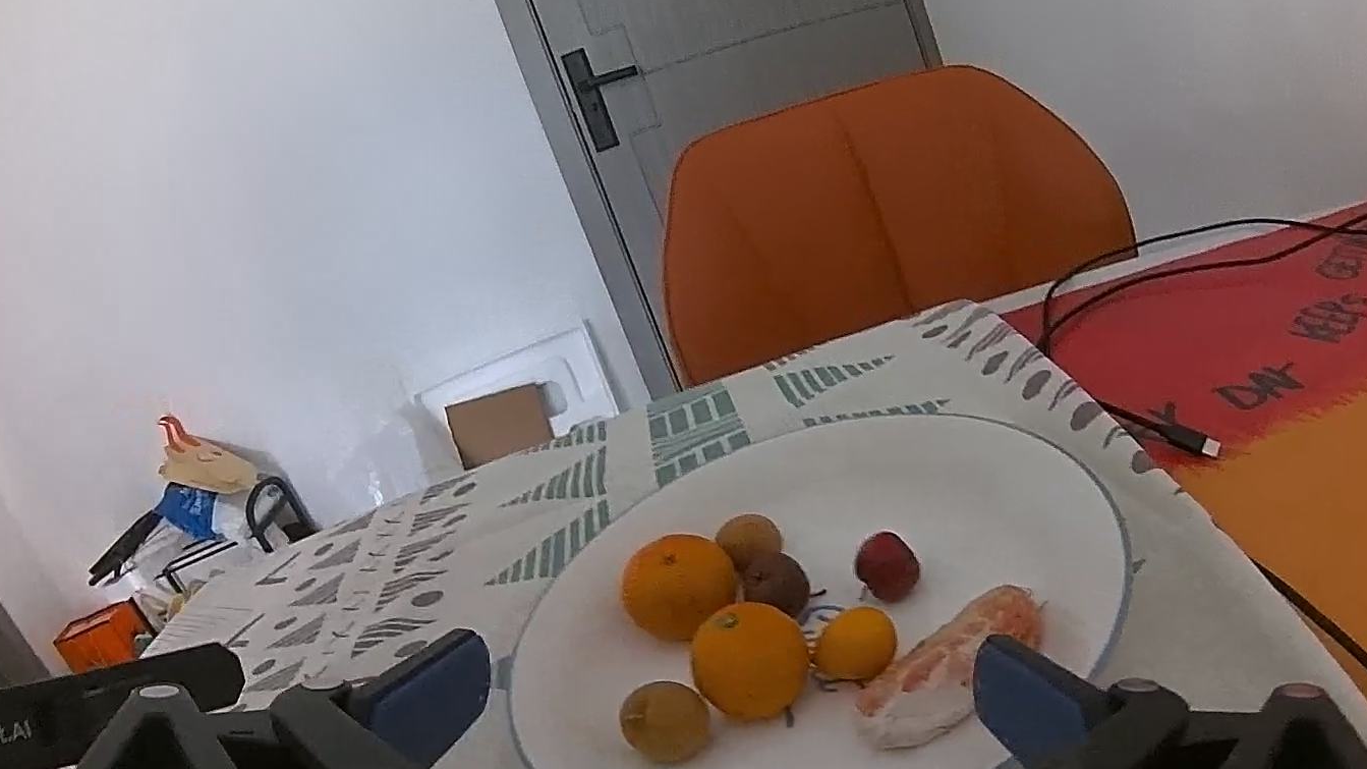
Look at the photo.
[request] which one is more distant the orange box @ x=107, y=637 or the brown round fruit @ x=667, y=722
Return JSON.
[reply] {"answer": "orange box"}
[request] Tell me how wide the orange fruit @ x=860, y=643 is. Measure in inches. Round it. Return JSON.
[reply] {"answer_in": 1}
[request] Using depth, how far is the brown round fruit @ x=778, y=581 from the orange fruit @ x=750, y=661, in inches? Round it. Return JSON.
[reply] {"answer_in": 2}
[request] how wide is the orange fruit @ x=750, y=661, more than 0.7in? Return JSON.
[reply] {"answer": true}
